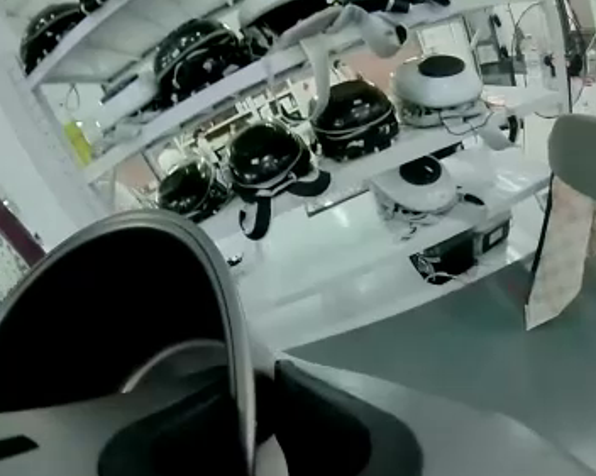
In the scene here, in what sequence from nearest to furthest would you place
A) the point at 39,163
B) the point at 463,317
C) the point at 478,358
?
the point at 39,163
the point at 478,358
the point at 463,317

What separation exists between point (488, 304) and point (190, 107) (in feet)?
4.931

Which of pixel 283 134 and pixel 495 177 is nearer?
pixel 283 134

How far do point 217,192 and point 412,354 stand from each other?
1.162m

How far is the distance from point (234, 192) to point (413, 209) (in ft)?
2.581

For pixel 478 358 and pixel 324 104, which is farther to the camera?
pixel 478 358

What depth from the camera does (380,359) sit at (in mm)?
1126

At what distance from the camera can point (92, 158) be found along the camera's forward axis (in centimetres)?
75.8

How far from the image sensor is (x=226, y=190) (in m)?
1.168

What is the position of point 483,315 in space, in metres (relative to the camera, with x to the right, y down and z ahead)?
(0.881, 0.360, 1.068)

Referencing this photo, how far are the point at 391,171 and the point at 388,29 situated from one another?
62.1 centimetres

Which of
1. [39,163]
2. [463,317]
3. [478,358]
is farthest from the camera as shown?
[463,317]

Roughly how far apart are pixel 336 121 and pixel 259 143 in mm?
294

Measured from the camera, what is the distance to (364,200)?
1492 millimetres

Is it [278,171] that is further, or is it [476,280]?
[476,280]

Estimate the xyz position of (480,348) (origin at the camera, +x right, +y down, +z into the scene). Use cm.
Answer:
(79.9, 46.8, 96.0)

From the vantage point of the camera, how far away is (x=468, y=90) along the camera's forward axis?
2.529 ft

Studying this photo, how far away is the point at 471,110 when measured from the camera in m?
0.800

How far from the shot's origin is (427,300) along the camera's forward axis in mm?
1314

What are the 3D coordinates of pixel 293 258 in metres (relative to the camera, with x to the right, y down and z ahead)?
(-0.020, 0.105, 1.307)

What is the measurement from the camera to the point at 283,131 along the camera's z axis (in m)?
0.962

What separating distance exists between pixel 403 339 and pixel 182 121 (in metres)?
1.303

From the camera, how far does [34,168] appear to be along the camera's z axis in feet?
1.971
